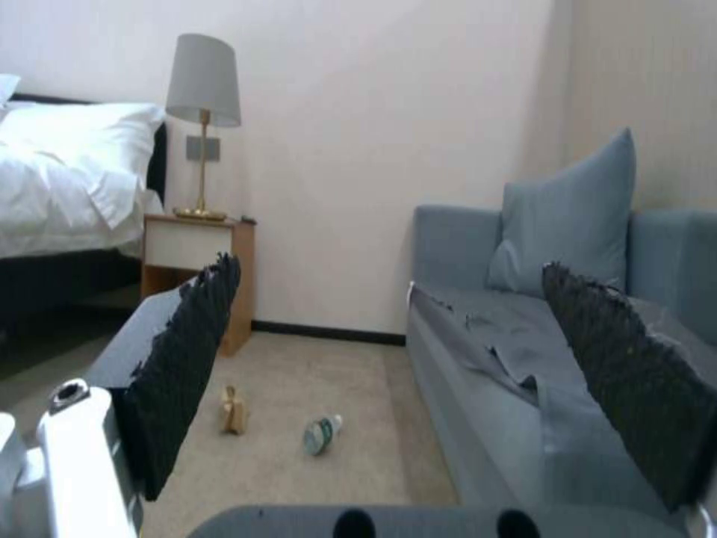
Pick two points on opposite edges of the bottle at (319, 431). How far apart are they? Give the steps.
Physical size ≈ 8.1 cm
Edge pixels: (309, 424), (332, 440)
Size in pixels = √((332 − 309)² + (440 − 424)²) = 28 px
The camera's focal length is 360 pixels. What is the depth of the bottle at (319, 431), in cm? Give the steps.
Distance from the camera = focal length × physical size ÷ size in pixels = 360 × 8.1 ÷ 28 = 104.1 cm
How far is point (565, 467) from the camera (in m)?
0.447
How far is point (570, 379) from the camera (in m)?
0.553
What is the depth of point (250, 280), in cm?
187.4
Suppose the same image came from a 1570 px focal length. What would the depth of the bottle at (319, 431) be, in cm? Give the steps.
Distance from the camera = focal length × physical size ÷ size in pixels = 1570 × 8.1 ÷ 28 = 454.2 cm
